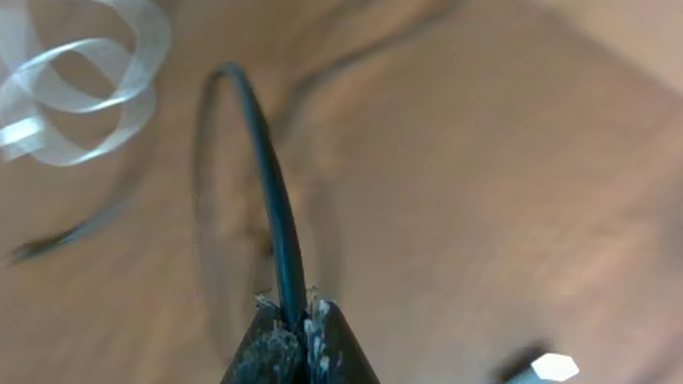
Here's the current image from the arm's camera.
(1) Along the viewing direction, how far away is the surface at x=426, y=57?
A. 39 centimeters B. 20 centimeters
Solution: A
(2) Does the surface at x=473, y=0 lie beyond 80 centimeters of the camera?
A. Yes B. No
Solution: B
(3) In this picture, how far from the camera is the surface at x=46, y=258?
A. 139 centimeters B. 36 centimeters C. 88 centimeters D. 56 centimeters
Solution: B
